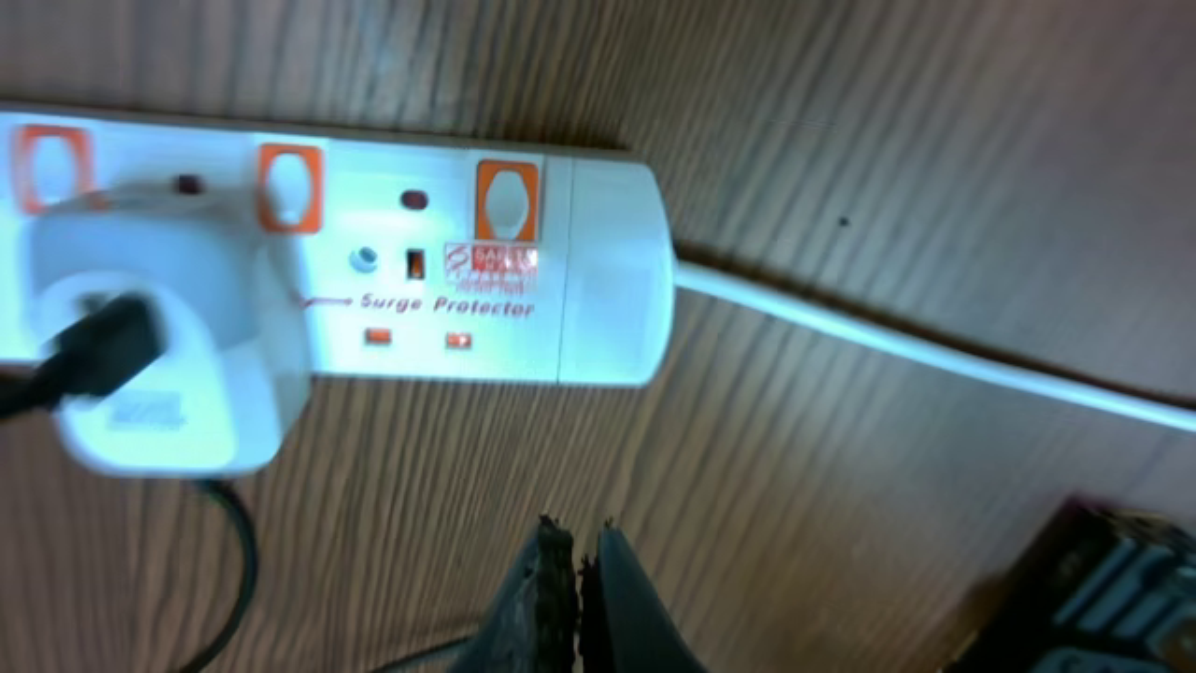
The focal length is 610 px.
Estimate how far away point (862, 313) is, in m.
0.21
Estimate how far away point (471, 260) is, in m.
0.16
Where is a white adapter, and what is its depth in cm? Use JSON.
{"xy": [146, 242], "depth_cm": 12.2}
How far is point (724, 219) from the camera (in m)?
0.19
